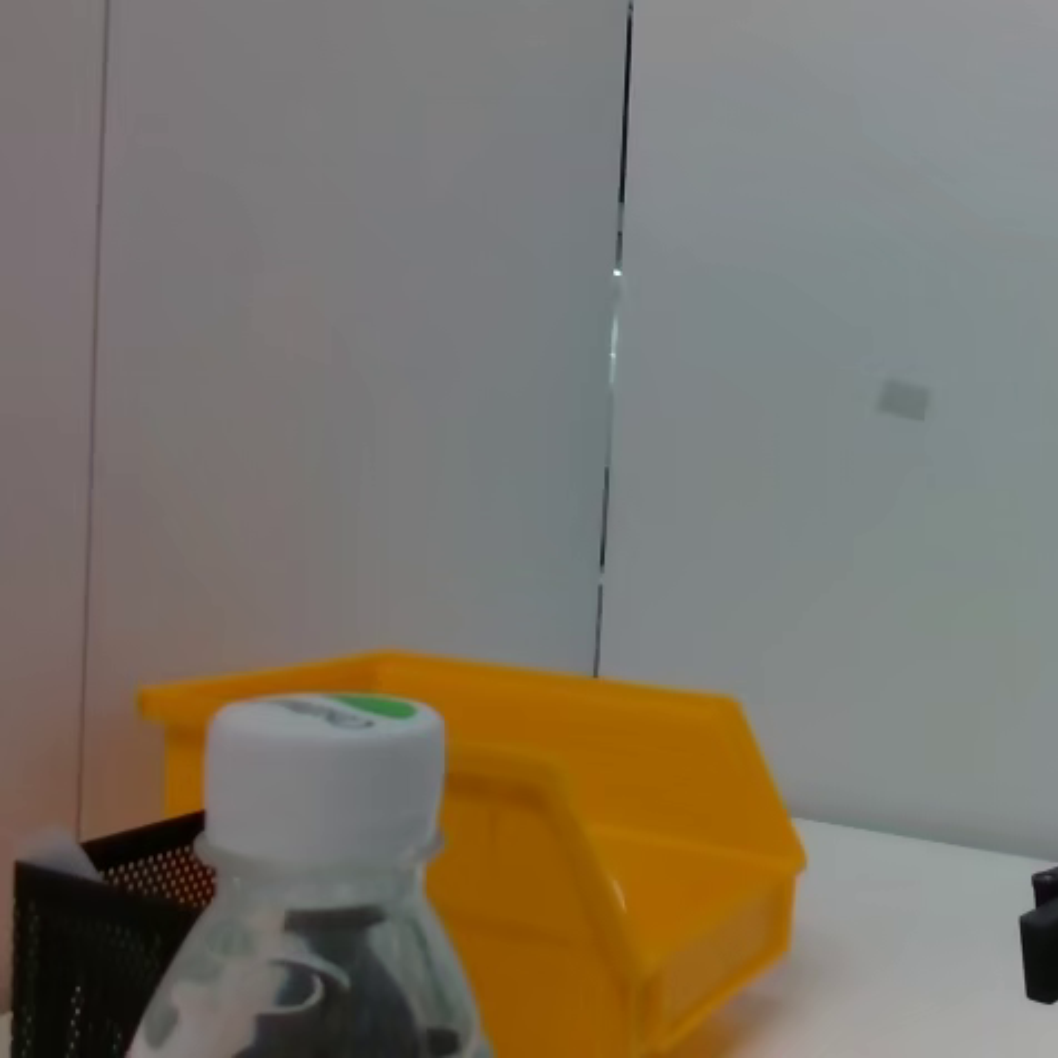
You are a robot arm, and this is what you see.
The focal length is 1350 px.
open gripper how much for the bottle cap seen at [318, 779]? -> ~31mm
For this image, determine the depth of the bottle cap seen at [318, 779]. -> ~174mm
